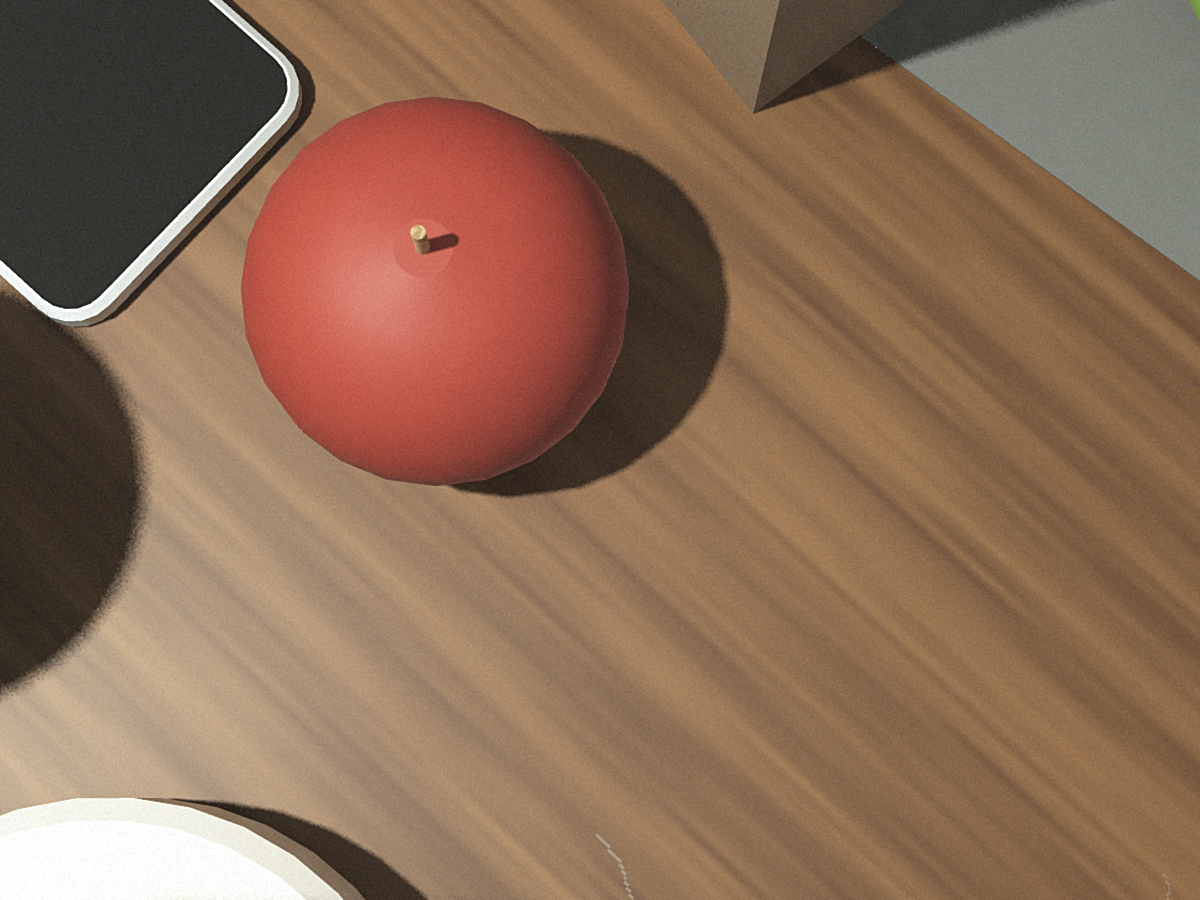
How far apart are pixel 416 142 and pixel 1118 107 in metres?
0.15

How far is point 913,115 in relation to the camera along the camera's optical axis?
438 mm

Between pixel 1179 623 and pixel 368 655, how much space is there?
15.9 centimetres

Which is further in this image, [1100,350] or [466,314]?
[1100,350]

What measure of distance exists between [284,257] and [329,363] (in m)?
0.02

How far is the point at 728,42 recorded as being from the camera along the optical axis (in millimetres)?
420

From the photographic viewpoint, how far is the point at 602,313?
381mm

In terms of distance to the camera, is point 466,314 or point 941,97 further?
point 941,97

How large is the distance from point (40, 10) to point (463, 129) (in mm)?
110

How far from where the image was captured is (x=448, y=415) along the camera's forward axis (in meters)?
0.37

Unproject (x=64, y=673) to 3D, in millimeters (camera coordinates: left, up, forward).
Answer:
(104, -44, 419)

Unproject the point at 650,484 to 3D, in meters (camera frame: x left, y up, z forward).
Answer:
(-0.010, -0.007, 0.426)

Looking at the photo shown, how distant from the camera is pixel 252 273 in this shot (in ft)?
1.25

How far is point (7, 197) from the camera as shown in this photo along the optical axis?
0.43 m

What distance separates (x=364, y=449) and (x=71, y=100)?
4.17 inches

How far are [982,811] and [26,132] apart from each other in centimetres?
23.1

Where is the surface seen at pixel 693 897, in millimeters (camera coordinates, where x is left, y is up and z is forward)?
(-18, -86, 413)

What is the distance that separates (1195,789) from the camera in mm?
416

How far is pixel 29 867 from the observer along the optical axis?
1.243ft

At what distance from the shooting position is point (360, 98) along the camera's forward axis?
43.8 centimetres
